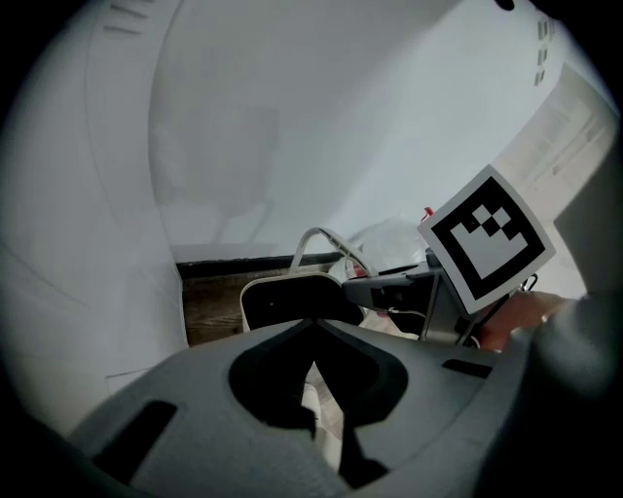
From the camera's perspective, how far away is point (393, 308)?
0.119 metres

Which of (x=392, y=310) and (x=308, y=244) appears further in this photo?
(x=308, y=244)

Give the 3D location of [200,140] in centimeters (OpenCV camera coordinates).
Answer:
(-15.1, -14.6, 14.4)

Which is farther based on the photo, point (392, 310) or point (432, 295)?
point (392, 310)

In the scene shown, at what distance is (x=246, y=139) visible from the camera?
174 mm

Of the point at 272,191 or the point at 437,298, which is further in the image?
the point at 272,191

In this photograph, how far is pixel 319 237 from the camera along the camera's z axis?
20.63 inches

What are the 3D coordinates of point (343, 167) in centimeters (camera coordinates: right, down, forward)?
(6.7, -17.2, 28.6)

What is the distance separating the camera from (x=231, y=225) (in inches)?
12.11

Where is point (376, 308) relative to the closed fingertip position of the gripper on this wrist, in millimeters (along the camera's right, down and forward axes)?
(56, 7, 23)

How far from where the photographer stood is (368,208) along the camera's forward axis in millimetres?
464

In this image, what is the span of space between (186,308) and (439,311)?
571mm

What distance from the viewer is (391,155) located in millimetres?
290

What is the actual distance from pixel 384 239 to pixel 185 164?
55.0 centimetres

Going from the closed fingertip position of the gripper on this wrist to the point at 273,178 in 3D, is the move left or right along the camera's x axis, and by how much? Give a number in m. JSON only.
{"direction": "left", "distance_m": 0.079}

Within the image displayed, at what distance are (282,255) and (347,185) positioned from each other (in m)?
0.326

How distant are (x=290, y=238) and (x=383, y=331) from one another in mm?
710

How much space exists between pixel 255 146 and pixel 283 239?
0.289 m

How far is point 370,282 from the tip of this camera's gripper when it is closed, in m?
0.059

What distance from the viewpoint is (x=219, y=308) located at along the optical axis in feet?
1.360

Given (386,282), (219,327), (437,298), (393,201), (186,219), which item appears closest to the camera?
(437,298)

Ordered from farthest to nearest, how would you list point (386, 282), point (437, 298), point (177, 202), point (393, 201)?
1. point (393, 201)
2. point (177, 202)
3. point (386, 282)
4. point (437, 298)

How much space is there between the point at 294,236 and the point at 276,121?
0.322 metres

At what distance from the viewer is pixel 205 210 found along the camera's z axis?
245mm

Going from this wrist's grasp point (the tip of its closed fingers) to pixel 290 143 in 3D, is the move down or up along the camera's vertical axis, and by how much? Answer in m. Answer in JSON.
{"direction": "up", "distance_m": 0.222}

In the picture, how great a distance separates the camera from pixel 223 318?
406 millimetres

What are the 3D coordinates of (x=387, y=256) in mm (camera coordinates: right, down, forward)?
(250, 26, 449)
